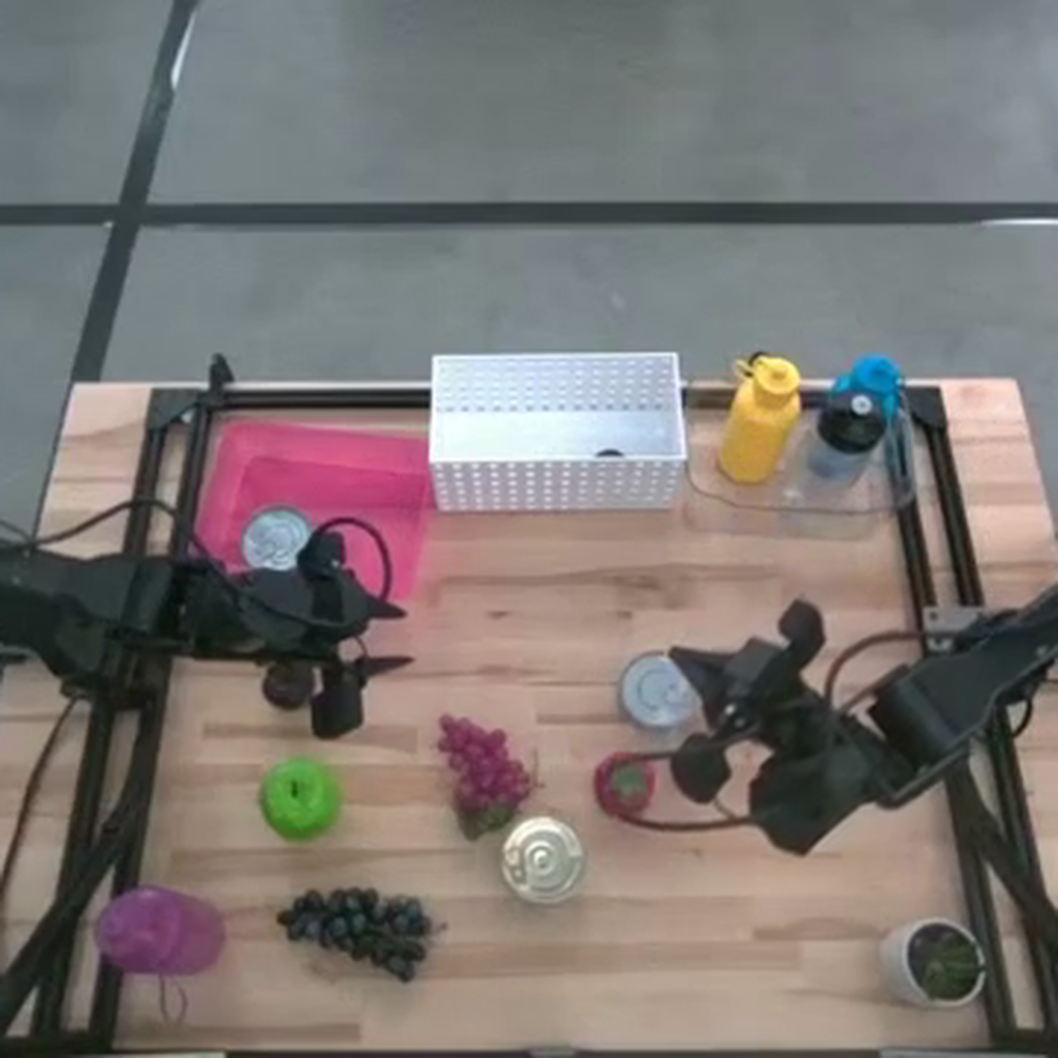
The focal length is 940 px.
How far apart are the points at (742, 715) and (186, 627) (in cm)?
44.1
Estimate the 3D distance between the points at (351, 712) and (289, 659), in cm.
7.4
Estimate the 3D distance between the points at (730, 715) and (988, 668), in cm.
18.5
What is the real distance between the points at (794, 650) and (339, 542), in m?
0.422
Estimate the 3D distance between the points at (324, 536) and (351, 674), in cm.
13.2
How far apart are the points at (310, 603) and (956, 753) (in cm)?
52.5
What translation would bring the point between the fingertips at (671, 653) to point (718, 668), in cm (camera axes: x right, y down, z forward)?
3.5, 0.8, -3.6
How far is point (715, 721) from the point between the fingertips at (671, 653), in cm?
8.3
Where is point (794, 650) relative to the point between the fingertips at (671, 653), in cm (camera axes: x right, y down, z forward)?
9.7, -0.9, -5.0
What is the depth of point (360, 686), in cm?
84.4
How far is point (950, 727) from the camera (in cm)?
65.9
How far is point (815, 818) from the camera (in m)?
0.650
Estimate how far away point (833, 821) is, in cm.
64.6
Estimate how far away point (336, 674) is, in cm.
84.2
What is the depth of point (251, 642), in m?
0.738
